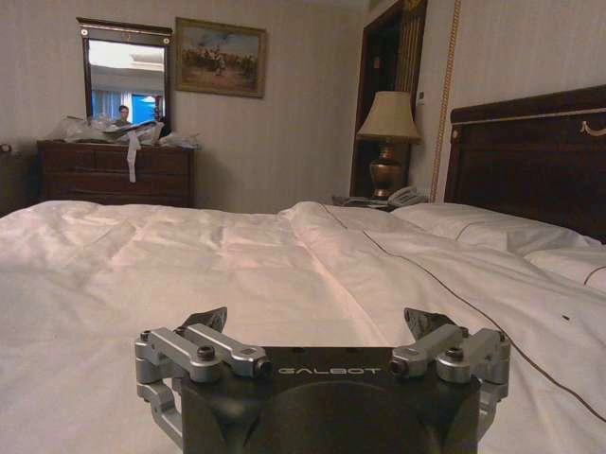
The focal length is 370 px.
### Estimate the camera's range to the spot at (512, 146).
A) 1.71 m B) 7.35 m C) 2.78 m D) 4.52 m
A

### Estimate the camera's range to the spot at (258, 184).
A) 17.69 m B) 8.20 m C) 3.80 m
C

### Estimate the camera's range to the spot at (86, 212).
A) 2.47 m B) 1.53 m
B

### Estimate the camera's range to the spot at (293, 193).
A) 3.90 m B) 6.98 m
A

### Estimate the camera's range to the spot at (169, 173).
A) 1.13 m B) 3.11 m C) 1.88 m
B

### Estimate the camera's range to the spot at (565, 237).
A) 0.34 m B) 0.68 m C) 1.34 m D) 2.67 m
C

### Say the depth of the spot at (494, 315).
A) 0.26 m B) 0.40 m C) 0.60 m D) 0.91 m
C

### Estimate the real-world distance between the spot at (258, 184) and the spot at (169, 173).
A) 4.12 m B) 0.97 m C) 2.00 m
B

